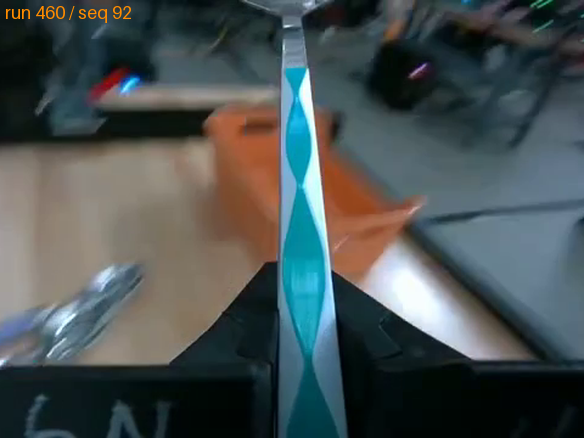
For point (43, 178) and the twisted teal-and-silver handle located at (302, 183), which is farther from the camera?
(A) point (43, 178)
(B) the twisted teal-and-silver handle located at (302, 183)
A
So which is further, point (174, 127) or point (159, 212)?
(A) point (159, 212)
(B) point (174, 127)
B
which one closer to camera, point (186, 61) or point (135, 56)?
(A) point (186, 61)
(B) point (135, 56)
B
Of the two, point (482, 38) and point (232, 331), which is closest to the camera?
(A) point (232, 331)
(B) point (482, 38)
A
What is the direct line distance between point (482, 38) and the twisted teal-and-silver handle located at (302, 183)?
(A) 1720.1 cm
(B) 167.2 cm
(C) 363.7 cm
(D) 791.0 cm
C
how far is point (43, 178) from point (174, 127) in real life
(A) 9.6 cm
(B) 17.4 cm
B
